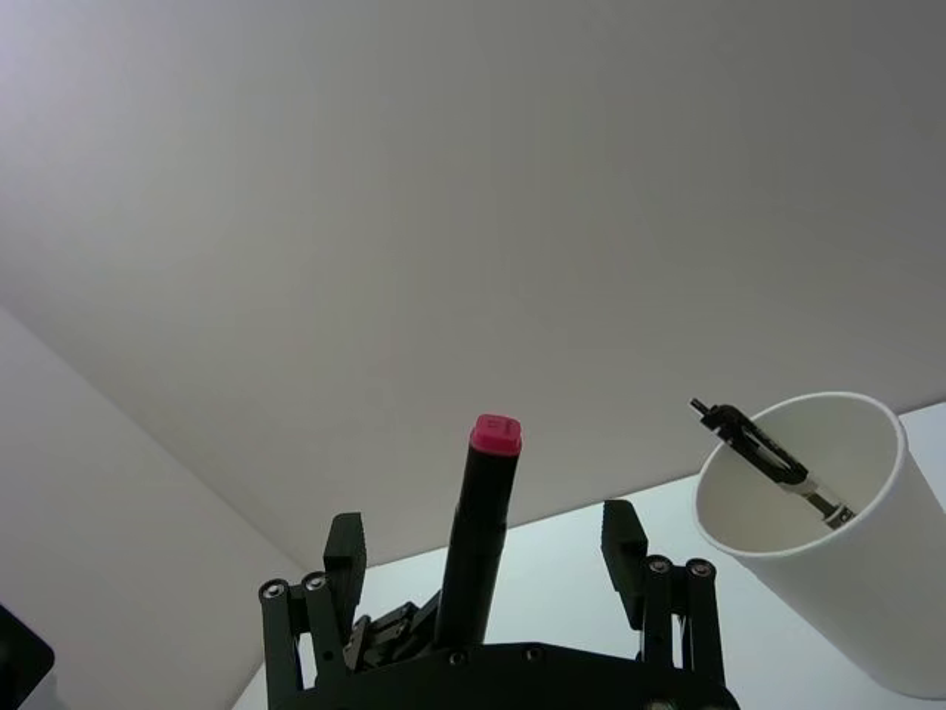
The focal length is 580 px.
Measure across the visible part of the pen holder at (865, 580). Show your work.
True size ≈ 8.0 cm
Edge pixels: (797, 612), (918, 468)
Size in the image = √((918 - 797)² + (612 - 468)²) = 188 px
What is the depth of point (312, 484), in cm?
75.8
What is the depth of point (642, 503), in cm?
50.0
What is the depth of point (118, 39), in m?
0.45
